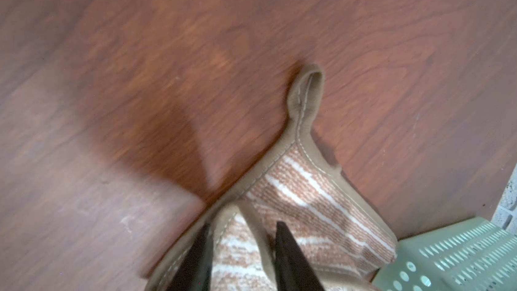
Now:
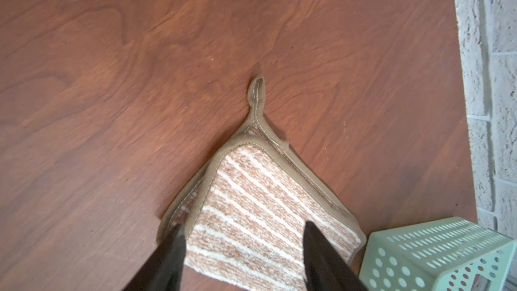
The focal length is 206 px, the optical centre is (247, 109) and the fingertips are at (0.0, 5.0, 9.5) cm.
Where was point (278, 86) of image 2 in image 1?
[348, 50]
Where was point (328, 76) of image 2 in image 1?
[424, 41]
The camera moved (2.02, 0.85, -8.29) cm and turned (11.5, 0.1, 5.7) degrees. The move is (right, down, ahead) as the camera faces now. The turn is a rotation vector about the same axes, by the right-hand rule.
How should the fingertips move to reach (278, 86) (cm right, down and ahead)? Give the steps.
Same point in image 1: (348, 50)
Lens distortion: small
With the camera's turn undone = (348, 50) rotated by (-11.5, -0.1, -5.7) degrees = (339, 84)
Shift in x = 339 − 278 = 61 px
Pixels from centre = 339 − 247 = 92 px
Depth = (focal length × move right − pixels from centre × move ahead) / shift = (206 × 2.02 − 92 × (-8.29)) / 61 = (416.12 − (-762.68)) / 61 = 1178.8 / 61 = 19.3 cm
Right of the camera ≈ 2.9 cm
Down from the camera ≈ -2.0 cm
From the fingertips = (right, down, depth) − fingertips = (2.9, -2.0, 19.3) − (0.0, 5.0, 9.5) = (2.9, -7.0, 9.8) cm
Would closing now pinch that exact spot? no
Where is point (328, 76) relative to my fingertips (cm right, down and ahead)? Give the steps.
Same point in image 1: (424, 41)
Lens distortion: small
With the camera's turn undone = (424, 41) rotated by (-11.5, -0.1, -5.7) degrees = (409, 69)
Shift in x = 409 − 328 = 81 px
Pixels from centre = 409 − 247 = 162 px
Depth = (focal length × move right − pixels from centre × move ahead) / shift = (206 × 2.02 − 162 × (-8.29)) / 81 = (416.12 − (-1342.98)) / 81 = 1759.1 / 81 = 21.7 cm
Right of the camera ≈ 8.6 cm
Down from the camera ≈ -3.3 cm
From the fingertips = (right, down, depth) − fingertips = (8.6, -3.3, 21.7) − (0.0, 5.0, 9.5) = (8.6, -8.3, 12.2) cm
Would closing now pinch that exact spot? no
